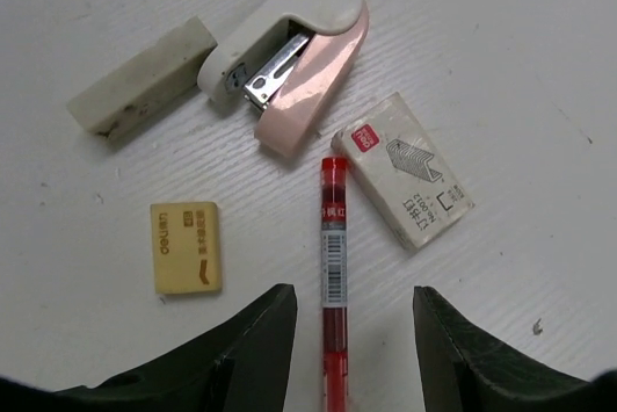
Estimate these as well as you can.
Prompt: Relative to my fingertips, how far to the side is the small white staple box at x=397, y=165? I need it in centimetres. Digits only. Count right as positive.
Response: 1.6

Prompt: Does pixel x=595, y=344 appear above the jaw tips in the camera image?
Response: no

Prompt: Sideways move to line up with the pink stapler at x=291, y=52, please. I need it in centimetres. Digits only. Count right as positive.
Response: -2.2

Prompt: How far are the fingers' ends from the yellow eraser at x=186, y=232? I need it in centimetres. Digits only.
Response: 6.4

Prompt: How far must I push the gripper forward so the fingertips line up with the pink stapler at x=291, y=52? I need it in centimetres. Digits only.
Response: 7.3

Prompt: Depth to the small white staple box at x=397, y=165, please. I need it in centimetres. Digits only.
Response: 17.3

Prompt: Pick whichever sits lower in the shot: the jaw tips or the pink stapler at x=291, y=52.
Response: the jaw tips

